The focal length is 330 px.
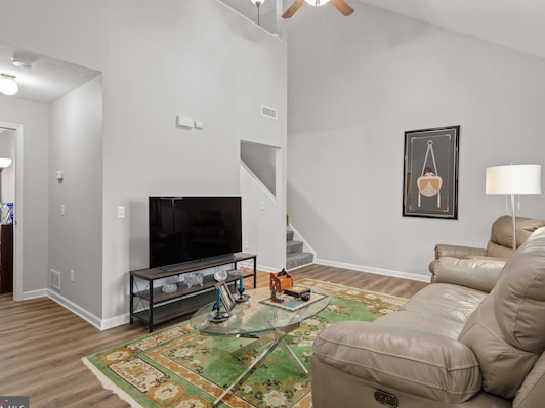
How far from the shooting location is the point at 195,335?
9.84ft

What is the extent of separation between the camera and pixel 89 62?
306 centimetres

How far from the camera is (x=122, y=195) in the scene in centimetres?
331

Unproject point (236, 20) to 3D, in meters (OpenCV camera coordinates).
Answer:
(-0.47, -2.42, 4.40)

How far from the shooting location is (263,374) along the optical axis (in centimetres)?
231

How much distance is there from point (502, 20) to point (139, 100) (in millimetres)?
3860

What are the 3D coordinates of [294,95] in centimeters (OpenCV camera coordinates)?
(43, -211, 645)

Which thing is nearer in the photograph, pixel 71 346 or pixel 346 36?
pixel 71 346

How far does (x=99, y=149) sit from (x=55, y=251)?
5.32 feet

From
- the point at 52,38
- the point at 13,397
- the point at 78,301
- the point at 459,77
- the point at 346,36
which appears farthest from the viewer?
the point at 346,36

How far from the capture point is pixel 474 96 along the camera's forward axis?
14.2 ft

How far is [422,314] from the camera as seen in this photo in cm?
214

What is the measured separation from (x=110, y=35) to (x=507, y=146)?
15.3 feet

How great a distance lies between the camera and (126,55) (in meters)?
3.32

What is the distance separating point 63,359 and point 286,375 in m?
1.73

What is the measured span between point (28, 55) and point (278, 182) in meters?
3.33

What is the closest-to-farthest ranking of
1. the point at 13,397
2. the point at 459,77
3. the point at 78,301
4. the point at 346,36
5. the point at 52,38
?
the point at 13,397 < the point at 52,38 < the point at 78,301 < the point at 459,77 < the point at 346,36

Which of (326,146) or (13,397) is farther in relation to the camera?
(326,146)

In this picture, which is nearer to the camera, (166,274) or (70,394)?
(70,394)

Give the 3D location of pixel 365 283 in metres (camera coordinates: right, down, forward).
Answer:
(1.33, 1.14, 4.74)

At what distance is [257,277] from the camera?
5028mm

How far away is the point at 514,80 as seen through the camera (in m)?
4.00

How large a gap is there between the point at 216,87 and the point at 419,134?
9.64 feet
